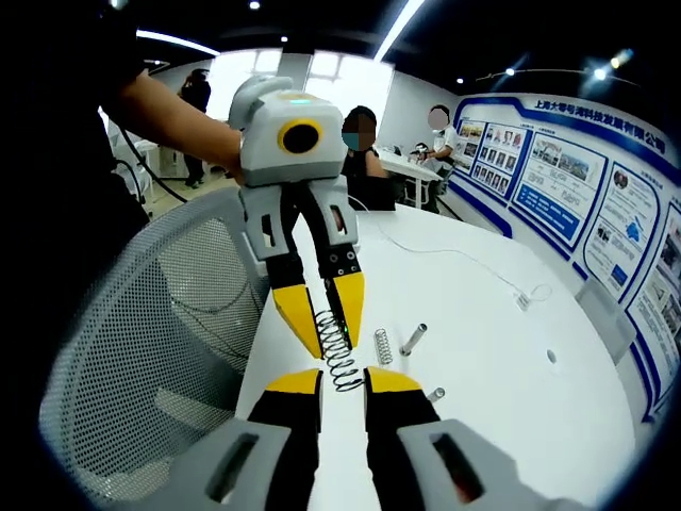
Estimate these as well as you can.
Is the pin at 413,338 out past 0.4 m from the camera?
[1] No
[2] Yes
1
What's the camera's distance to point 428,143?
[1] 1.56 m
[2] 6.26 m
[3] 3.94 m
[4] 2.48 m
3
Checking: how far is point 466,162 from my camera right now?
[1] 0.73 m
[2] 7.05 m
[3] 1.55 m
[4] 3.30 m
4
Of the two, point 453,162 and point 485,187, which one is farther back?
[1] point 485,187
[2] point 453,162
1
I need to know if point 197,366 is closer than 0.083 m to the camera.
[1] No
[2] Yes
1
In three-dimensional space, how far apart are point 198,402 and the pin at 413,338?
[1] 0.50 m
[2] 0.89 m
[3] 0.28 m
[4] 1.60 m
3
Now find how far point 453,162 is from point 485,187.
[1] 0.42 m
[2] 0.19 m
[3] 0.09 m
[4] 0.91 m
4
